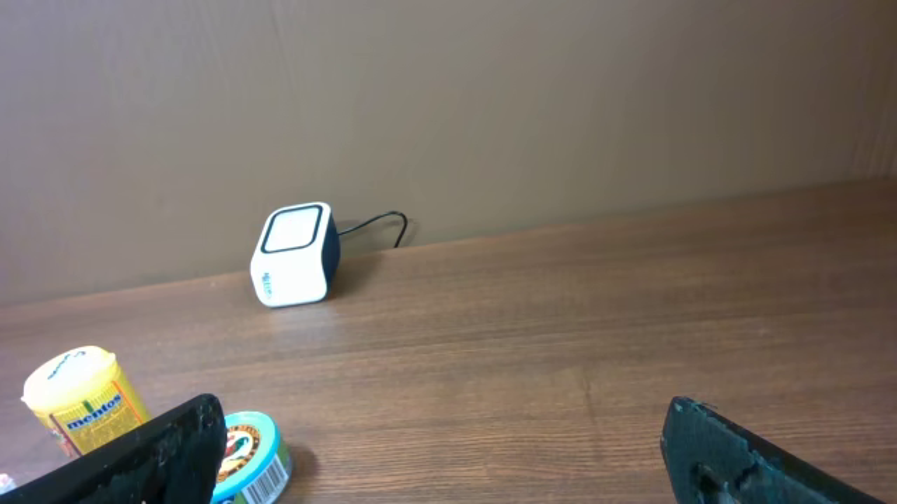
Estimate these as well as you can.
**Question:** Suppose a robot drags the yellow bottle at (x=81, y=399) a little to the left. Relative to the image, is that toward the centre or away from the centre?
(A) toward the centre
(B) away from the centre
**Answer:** B

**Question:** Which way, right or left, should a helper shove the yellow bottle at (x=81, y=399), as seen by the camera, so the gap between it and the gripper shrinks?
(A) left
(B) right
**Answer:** B

